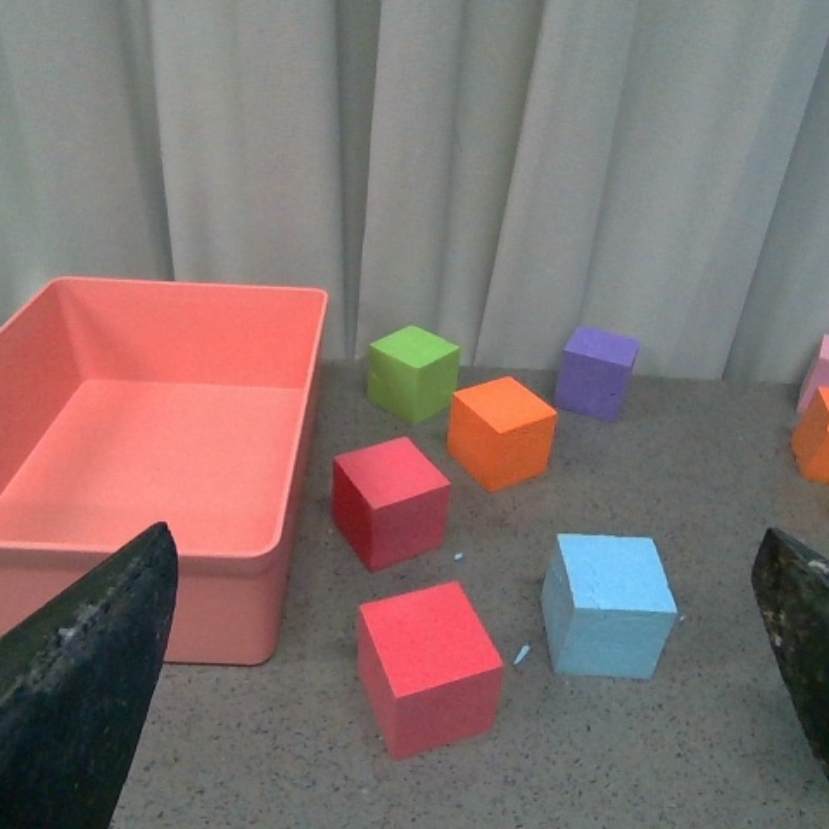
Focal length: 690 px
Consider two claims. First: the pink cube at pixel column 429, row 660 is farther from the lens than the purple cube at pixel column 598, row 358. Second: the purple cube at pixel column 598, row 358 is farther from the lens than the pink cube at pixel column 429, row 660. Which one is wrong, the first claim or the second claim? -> the first claim
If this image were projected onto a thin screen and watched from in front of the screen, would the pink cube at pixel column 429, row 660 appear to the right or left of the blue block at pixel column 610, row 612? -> left
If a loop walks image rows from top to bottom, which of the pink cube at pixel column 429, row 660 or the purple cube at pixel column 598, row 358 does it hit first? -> the purple cube
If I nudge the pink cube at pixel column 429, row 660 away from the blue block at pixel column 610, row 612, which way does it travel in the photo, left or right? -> left
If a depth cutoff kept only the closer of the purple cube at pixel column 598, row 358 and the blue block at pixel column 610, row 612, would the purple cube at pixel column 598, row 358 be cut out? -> yes
